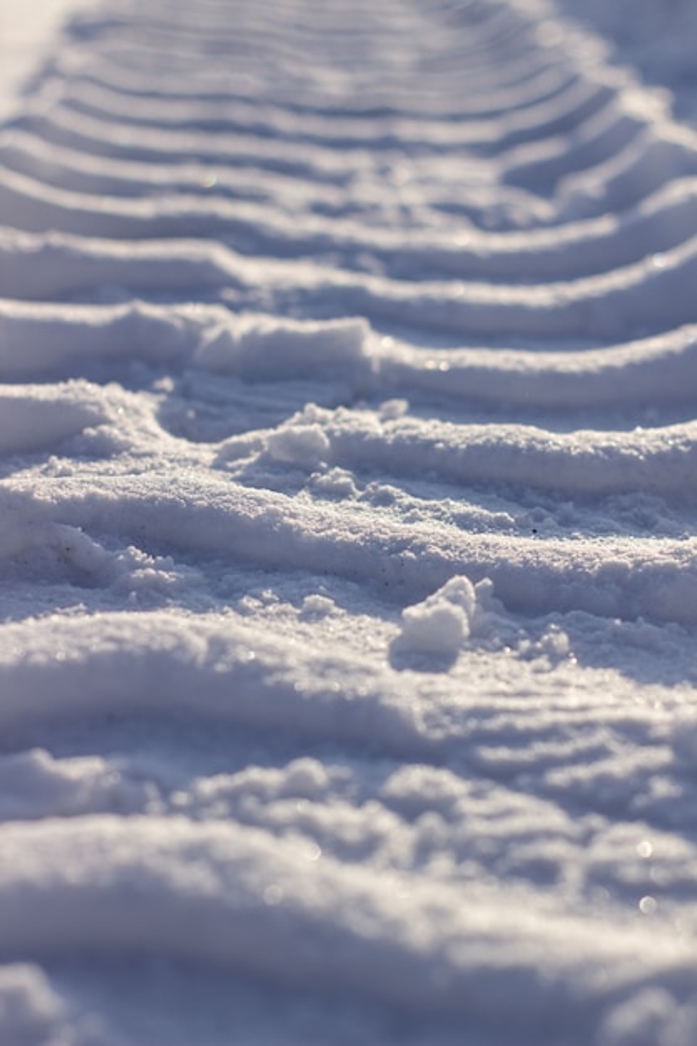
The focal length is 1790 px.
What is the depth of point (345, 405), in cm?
100.0
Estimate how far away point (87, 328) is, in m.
1.041
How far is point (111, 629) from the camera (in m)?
0.783
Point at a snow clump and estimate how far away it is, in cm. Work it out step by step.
Position in the image: (440, 620)
Edge pixels: (403, 649), (475, 589)
Size in the image = sqrt((475 - 403)**2 + (649 - 589)**2) = 94 px
Actual size ~ 4.2 cm
Depth = focal length * actual size / size in the image = 1790 * 4.2 / 94 = 80.0 cm
